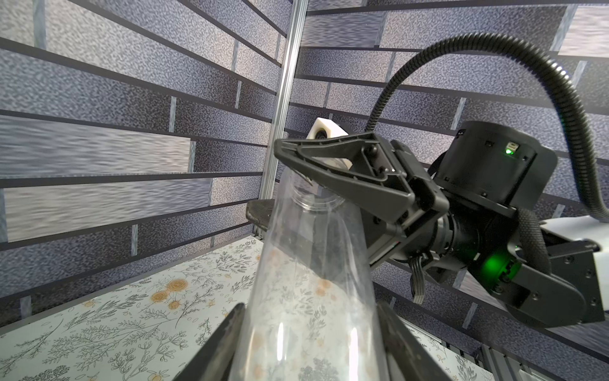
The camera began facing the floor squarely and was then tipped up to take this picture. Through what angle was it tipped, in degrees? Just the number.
77

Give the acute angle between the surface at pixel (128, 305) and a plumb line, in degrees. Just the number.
90

